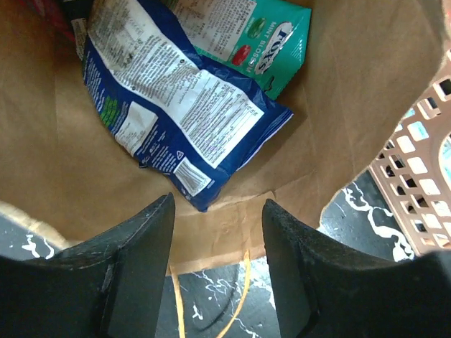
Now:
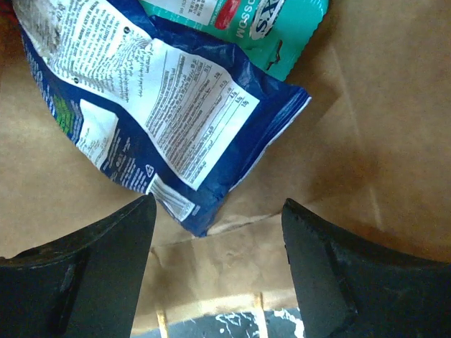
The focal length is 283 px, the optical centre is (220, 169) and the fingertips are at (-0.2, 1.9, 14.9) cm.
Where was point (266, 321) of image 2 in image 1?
[251, 267]
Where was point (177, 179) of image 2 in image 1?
[202, 160]
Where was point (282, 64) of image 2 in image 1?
[273, 92]
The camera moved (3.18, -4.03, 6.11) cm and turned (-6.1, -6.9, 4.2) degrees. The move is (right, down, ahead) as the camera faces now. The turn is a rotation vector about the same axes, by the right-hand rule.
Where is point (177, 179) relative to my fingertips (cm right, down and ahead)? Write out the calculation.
In image 1: (202, 160)
Lens distortion: small
With the camera's turn undone = (202, 160) rotated by (6.1, 6.9, -4.2) degrees = (234, 130)
Parallax in x = 234 - 177 = 57 px
Pixels from centre = 234 - 220 = 14 px
Depth = (focal length * move right - pixels from centre * move ahead) / parallax = (283 * 3.18 - 14 * 6.11) / 57 = (899.94 - 85.54) / 57 = 814.4 / 57 = 14.3 cm
Right of the camera = (x - centre x) * depth / focal length = (177 - 220) * 14.3 / 283 = -2.2 cm
Down from the camera = (y - centre y) * depth / focal length = (179 - 169) * 14.3 / 283 = 0.5 cm
Offset = (right, down, depth) - fingertips = (-2.2, 0.5, 14.3) - (-0.2, 1.9, 14.9) = (-2.0, -1.4, -0.6) cm
If I closed now, would that point be between the fingertips? maybe
